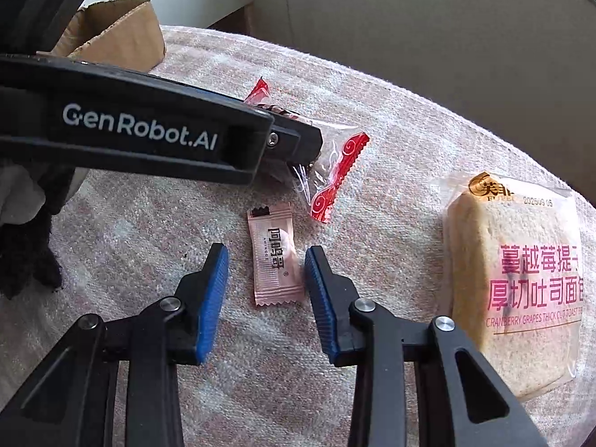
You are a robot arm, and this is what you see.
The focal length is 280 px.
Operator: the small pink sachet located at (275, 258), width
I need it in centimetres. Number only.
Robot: 2.0
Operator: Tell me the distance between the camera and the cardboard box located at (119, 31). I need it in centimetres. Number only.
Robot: 17.1
